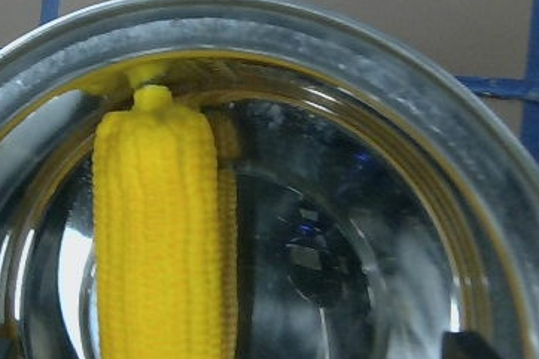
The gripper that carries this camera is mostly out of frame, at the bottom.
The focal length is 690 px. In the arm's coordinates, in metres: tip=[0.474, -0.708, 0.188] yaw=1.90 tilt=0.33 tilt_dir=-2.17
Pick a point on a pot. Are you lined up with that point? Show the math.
Pot: pixel (401, 222)
Spot straight below the gripper: (273, 285)
Gap right in the picture ≈ 0.051 m
Gap up in the picture ≈ 0.026 m
Picture right, in the arm's axes = (cos(yaw), sin(yaw)) = (cos(1.90), sin(1.90)) = (-0.323, 0.946)
Picture up, in the arm's axes = (-sin(yaw), cos(yaw)) = (-0.946, -0.323)
Move = gap right · picture right + gap up · picture up = 0.051 · (-0.323, 0.946) + 0.026 · (-0.946, -0.323) = (-0.041, 0.040) m
Goal = tip + move = (0.474, -0.708) + (-0.041, 0.040) = (0.433, -0.668) m
Length of the move = √((-0.041)² + 0.040²) = 0.057 m
Lined up (within 0.02 m)? 0.057 ≥ 0.02, so no
